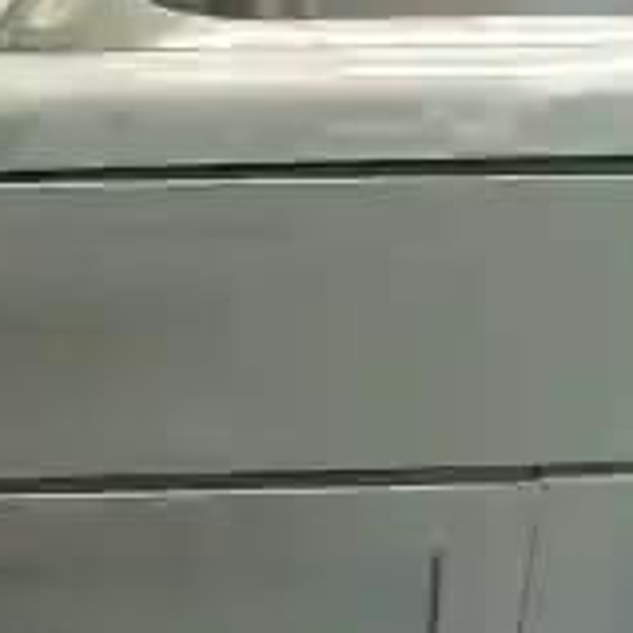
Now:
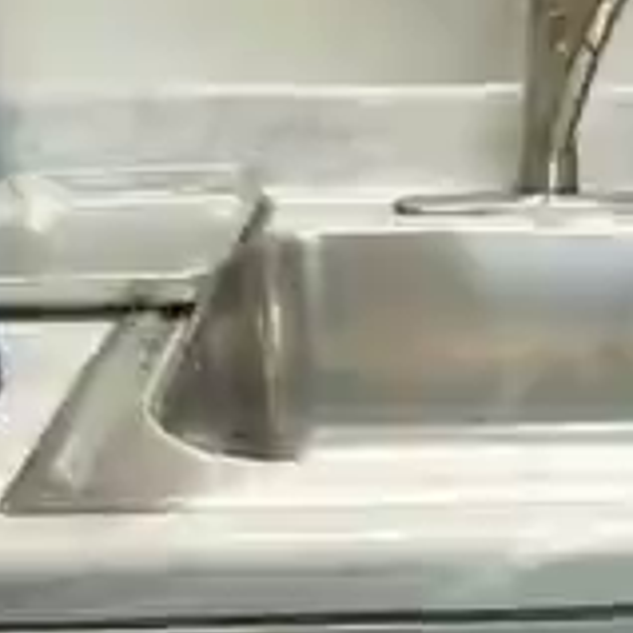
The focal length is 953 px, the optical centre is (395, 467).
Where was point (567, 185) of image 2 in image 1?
out of view
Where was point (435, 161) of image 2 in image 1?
out of view
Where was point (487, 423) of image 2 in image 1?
hidden
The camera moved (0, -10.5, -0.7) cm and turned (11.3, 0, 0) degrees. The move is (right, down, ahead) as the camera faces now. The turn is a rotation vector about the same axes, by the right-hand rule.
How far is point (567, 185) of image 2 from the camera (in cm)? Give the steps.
Same point in image 1: out of view, so can't triangulate
Depth ≈ 81.2 cm
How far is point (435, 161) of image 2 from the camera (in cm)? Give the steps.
Same point in image 1: out of view, so can't triangulate
Depth ≈ 89.1 cm
